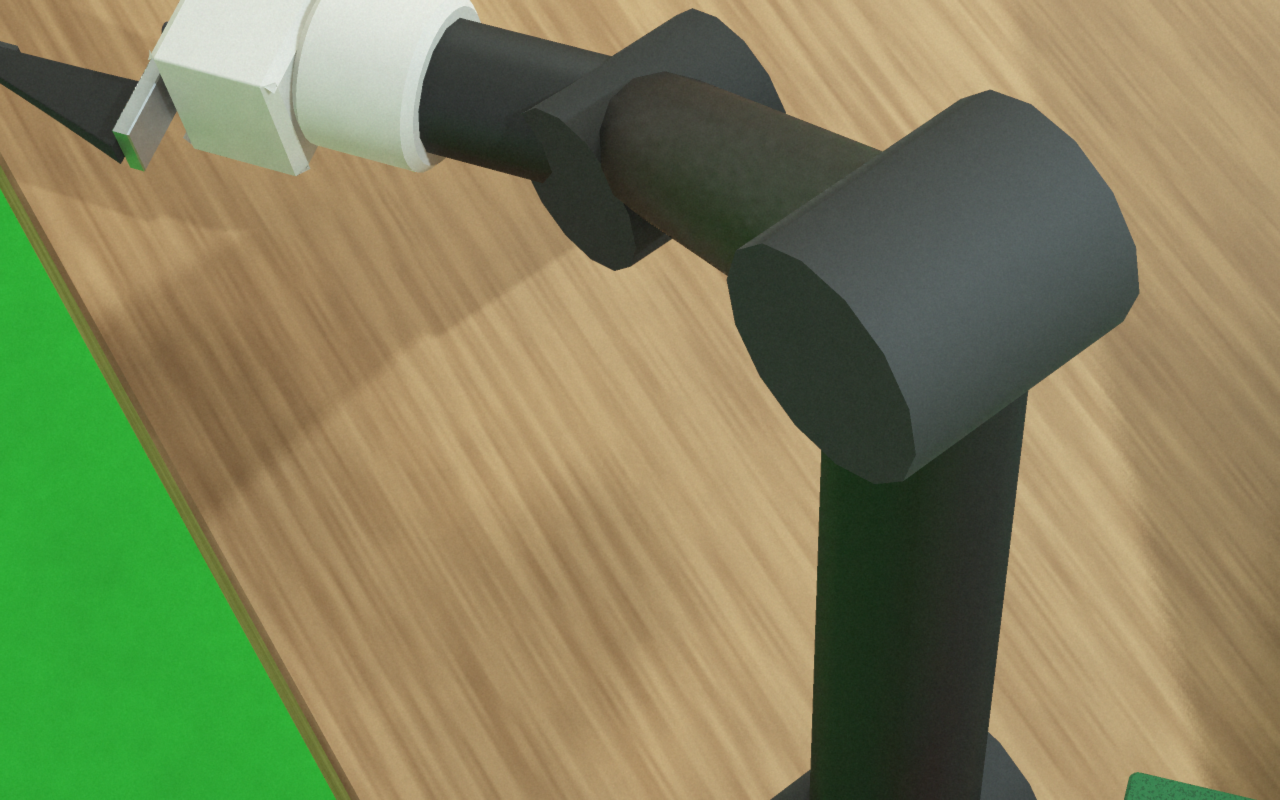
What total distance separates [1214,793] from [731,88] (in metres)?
0.254

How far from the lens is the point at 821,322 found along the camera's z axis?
66.3cm

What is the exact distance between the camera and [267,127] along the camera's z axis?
3.436ft

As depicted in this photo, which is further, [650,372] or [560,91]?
[650,372]

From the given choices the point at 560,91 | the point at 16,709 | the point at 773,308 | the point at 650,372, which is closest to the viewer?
the point at 773,308

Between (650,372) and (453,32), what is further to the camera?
(650,372)

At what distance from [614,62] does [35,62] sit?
0.195 meters

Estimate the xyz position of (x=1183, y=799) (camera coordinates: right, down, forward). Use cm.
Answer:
(15.7, 11.6, 96.1)

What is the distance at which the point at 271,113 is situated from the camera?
103.9 cm

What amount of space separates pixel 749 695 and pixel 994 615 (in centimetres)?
26.9

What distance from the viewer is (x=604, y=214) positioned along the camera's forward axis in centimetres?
100.9

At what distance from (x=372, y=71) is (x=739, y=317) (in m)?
0.358

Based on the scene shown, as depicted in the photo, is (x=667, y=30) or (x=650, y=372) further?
(x=650, y=372)

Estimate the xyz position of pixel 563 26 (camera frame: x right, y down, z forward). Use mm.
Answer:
(-27, -134, 1195)

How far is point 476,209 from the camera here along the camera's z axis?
1.146m

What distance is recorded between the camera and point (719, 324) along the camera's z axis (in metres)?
1.114

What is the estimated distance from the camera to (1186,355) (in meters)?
1.102

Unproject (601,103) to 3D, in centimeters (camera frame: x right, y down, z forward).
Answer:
(-1.2, -8.9, 99.9)

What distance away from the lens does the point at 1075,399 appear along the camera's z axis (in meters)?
1.092

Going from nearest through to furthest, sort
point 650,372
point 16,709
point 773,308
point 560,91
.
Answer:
point 773,308 < point 560,91 < point 650,372 < point 16,709

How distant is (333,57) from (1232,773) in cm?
35.2

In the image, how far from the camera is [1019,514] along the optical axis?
3.498 feet

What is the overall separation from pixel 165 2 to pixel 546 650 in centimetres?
31.2
